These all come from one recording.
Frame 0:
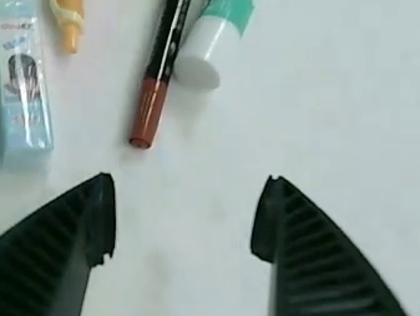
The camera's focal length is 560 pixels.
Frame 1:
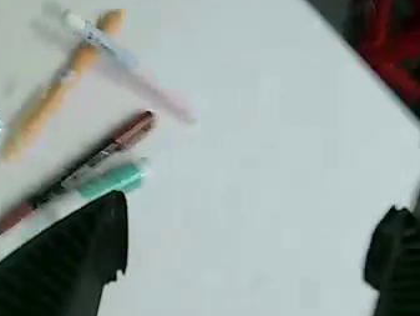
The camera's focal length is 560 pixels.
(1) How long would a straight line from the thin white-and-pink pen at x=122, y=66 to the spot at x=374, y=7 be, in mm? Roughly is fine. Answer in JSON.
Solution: {"result_mm": 1803}
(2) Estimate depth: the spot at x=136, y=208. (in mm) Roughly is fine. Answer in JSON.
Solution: {"result_mm": 433}
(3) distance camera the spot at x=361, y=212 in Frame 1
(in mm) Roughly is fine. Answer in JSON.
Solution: {"result_mm": 589}
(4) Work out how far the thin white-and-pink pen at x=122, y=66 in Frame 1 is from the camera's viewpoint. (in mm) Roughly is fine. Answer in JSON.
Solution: {"result_mm": 416}
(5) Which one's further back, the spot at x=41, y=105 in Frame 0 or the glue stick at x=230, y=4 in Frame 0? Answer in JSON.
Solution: {"result": "glue stick at x=230, y=4 in Frame 0"}
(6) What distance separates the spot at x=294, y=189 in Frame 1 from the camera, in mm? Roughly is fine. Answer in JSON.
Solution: {"result_mm": 543}
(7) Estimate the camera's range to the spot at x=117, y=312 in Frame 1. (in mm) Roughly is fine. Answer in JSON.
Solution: {"result_mm": 417}
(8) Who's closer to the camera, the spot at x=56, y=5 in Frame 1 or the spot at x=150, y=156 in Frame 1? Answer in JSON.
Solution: {"result": "spot at x=56, y=5 in Frame 1"}
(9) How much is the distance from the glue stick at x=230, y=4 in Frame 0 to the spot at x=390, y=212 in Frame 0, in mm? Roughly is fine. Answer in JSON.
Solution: {"result_mm": 113}
